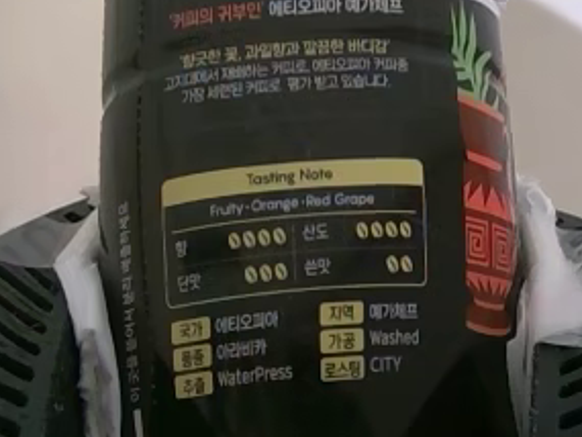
Q1. Between point x=546, y=111 and the dark-labelled bottle at pixel x=297, y=131, what's the distance? Not visible? Then just say 'N/A'.
A1. ~20.5 inches

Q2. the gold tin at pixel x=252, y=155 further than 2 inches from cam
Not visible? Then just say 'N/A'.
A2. N/A

